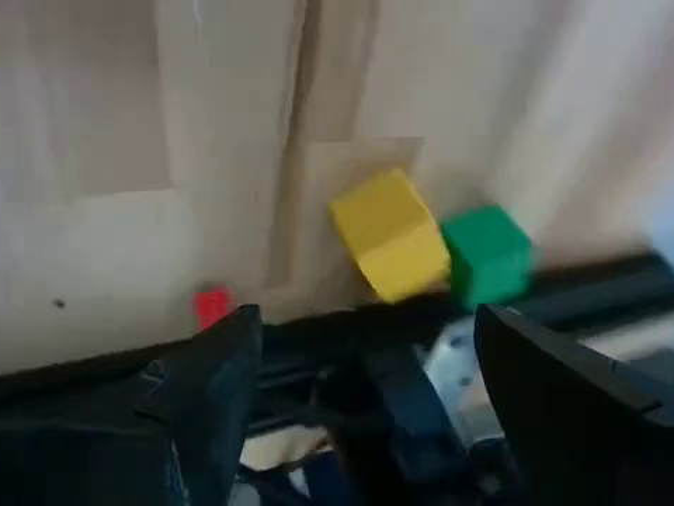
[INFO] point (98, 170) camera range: 0.137 m
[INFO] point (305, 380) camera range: 0.218 m
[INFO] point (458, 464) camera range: 0.184 m
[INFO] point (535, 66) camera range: 0.164 m
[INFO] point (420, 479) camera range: 0.185 m
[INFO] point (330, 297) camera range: 0.221 m
